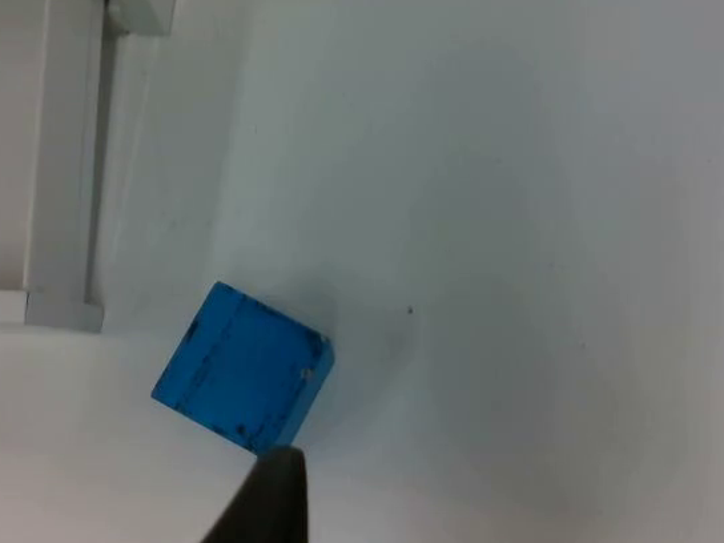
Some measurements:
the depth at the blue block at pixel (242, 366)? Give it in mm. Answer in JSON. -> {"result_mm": 291}
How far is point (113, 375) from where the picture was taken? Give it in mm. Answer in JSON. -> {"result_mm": 341}
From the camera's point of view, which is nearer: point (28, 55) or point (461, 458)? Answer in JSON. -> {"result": "point (461, 458)"}
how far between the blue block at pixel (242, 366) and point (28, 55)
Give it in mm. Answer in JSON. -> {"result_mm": 198}
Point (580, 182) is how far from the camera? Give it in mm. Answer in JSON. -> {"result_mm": 358}
